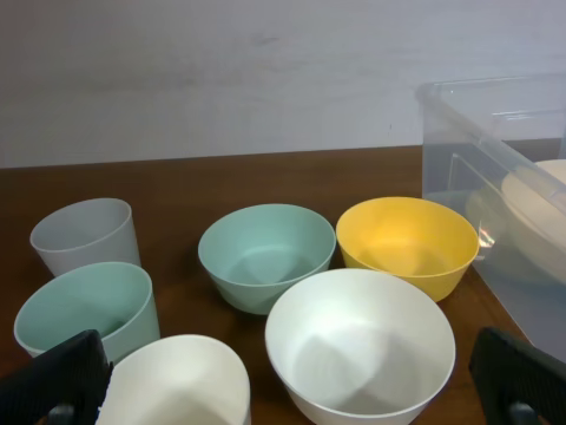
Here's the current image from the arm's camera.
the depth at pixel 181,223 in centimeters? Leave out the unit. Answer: 46.2
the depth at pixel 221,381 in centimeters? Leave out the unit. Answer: 23.1
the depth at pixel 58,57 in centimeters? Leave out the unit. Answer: 56.2
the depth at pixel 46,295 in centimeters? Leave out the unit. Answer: 25.0
